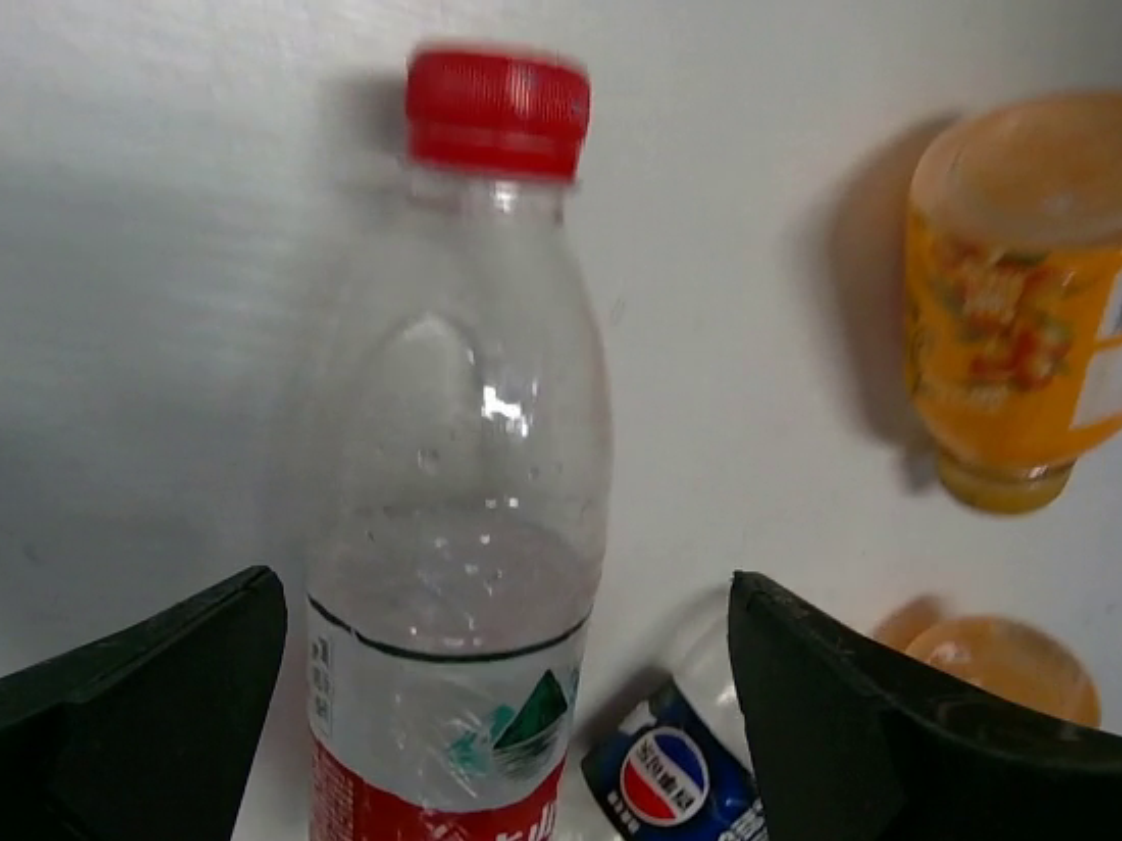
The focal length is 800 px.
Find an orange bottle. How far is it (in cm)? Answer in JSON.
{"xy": [1051, 250], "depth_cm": 16.8}
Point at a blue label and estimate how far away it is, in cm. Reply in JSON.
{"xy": [676, 795], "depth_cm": 22.5}
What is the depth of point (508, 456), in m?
0.20
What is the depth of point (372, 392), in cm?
18.3
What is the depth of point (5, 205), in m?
0.14
